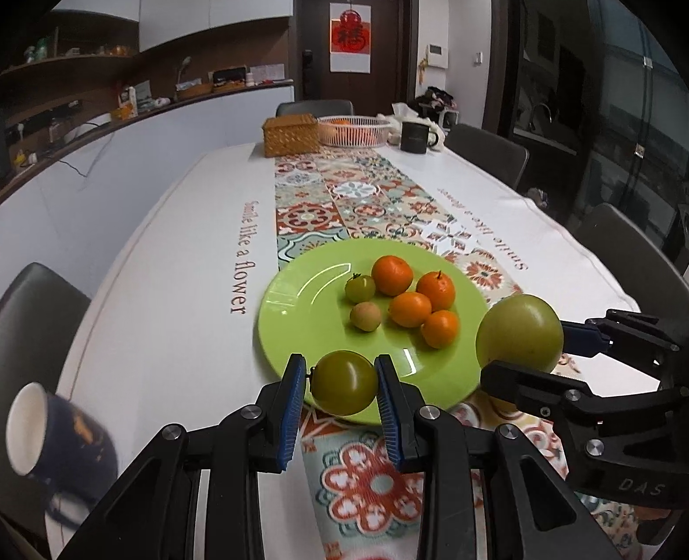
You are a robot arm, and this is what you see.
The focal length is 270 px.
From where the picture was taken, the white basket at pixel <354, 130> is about 28.1 in away.
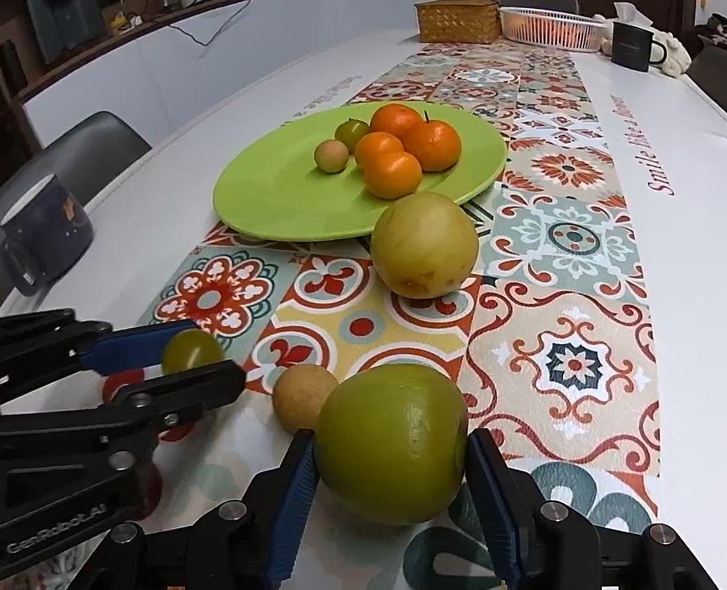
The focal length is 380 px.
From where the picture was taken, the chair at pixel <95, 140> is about 18.0 in away.
